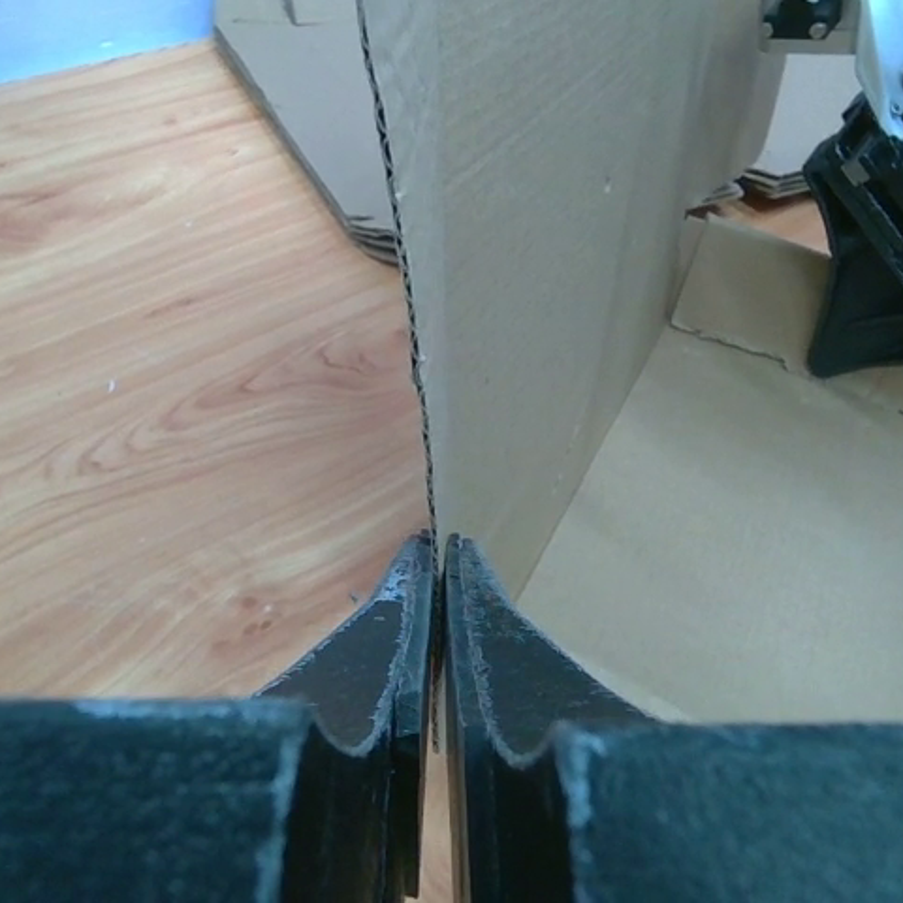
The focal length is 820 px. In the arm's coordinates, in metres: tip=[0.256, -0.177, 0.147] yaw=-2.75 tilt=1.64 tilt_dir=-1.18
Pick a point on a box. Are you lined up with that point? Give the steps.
Box: at (870, 546)
Spot straight below the gripper: (416, 814)
Offset right in the picture ≈ 0.178 m
Offset up in the picture ≈ 0.105 m
Picture right, in the arm's axes = (cos(yaw), sin(yaw)) = (cos(-2.75), sin(-2.75)) = (-0.924, -0.382)
Picture up, in the arm's axes = (-sin(yaw), cos(yaw)) = (0.382, -0.924)
Move = offset right * picture right + offset up * picture up = 0.178 * (-0.924, -0.382) + 0.105 * (0.382, -0.924) = (-0.124, -0.165) m
Target = tip + move = (0.256, -0.177) + (-0.124, -0.165) = (0.132, -0.342) m
Length of the move = sqrt((-0.124)^2 + (-0.165)^2) = 0.206 m
Lined up (within 0.02 m)? 0.206 >= 0.02, so no
